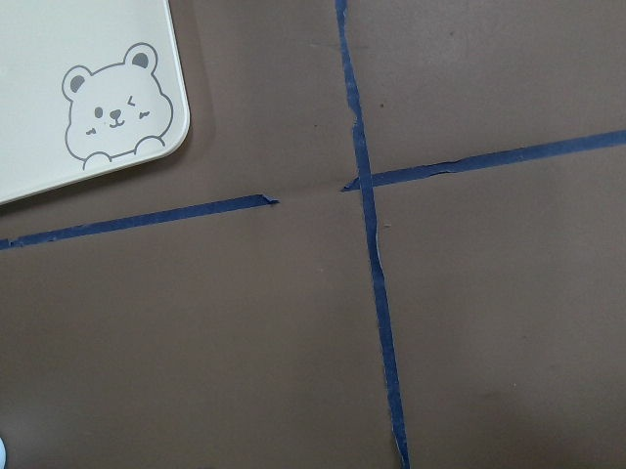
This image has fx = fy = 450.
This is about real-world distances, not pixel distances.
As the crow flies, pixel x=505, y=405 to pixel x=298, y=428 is 158 mm.
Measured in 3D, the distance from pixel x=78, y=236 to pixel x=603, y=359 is 439 mm.
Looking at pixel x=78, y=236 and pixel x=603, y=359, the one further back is pixel x=78, y=236.
